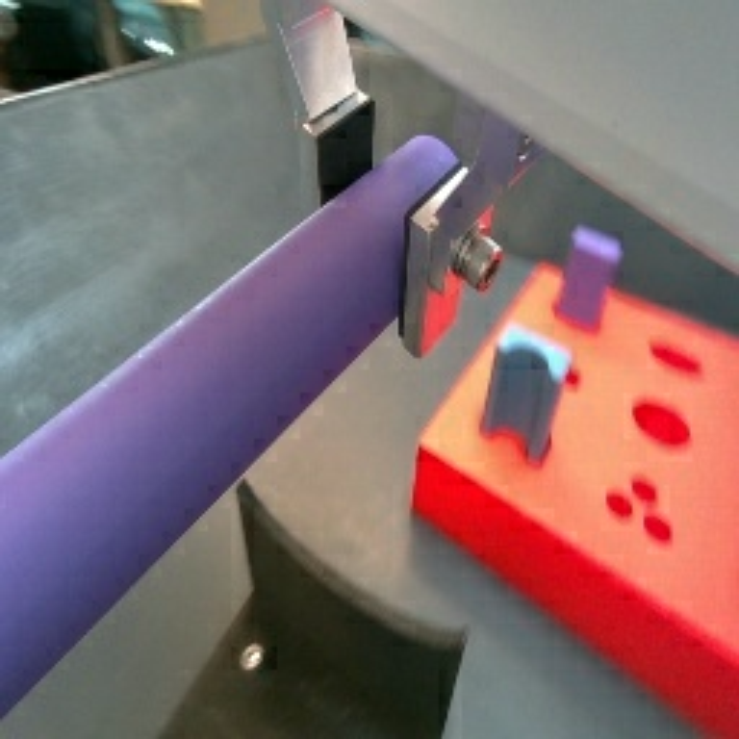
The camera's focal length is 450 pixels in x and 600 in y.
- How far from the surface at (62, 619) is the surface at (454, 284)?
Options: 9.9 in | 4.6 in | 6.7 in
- 4.6 in
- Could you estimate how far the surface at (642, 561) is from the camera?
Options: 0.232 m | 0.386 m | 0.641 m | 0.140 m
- 0.232 m
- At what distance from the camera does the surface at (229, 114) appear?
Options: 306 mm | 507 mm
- 507 mm
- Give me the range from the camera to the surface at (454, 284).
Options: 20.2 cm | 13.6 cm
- 13.6 cm
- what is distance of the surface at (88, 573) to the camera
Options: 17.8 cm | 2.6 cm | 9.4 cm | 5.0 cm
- 9.4 cm
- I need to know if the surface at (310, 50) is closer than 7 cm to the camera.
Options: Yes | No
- No
